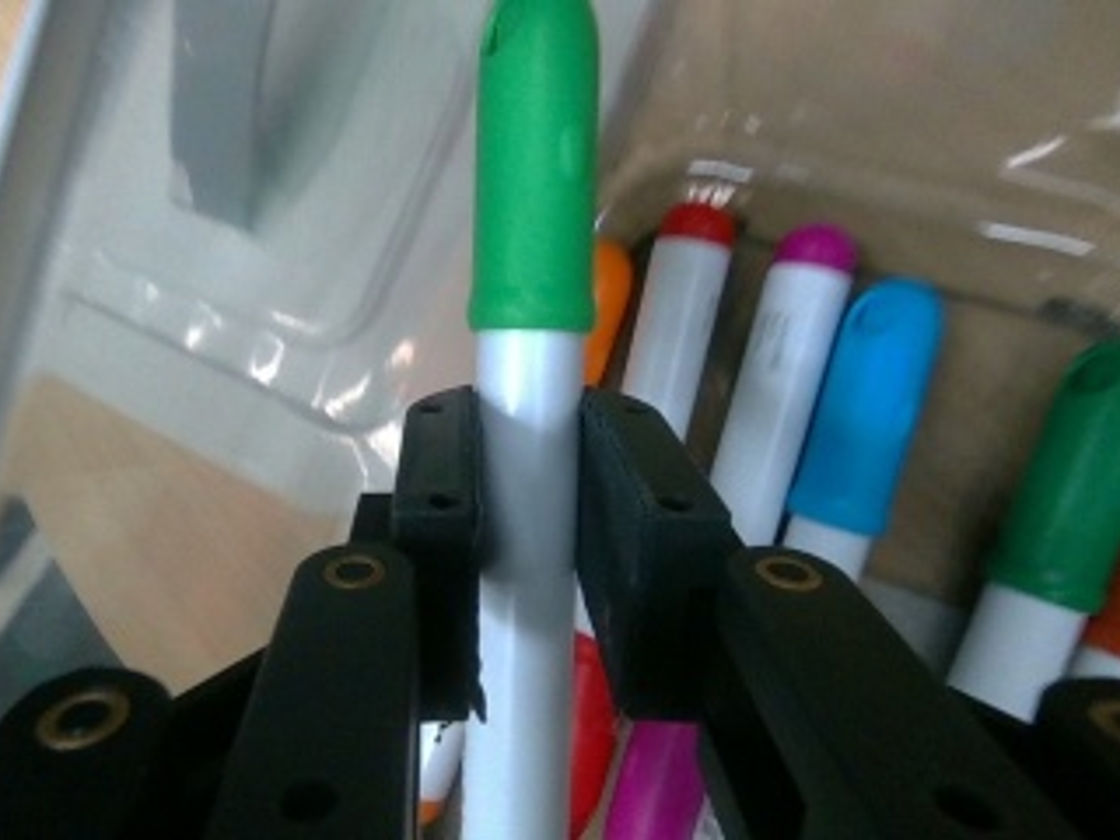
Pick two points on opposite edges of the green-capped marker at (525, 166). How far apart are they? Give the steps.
Actual size: about 1.5 cm
Edge pixels: (477, 165), (596, 168)
Apparent size = sqrt((596 - 477)^2 + (168 - 165)^2) = 119 px
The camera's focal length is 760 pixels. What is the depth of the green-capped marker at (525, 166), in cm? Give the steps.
Depth = focal length * actual size / apparent size = 760 * 1.5 / 119 = 9.6 cm
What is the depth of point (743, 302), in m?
0.164
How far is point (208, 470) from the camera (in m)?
0.209
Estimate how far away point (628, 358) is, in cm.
16.8
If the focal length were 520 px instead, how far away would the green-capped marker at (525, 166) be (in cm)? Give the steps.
Depth = focal length * actual size / apparent size = 520 * 1.5 / 119 = 6.6 cm
